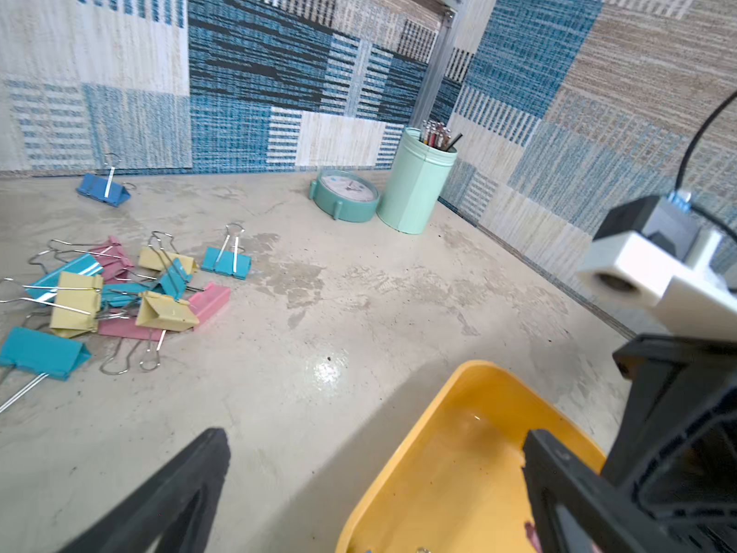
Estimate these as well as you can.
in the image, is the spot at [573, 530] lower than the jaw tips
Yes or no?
Yes
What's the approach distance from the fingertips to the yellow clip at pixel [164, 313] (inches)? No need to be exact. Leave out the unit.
6
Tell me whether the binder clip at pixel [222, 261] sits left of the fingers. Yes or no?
Yes
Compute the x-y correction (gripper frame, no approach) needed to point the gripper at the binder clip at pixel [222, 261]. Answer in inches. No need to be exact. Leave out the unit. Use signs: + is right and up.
-7, -3
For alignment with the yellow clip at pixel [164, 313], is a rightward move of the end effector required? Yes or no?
No
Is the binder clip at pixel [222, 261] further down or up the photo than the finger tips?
Up
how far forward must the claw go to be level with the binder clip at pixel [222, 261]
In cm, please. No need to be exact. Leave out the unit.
27
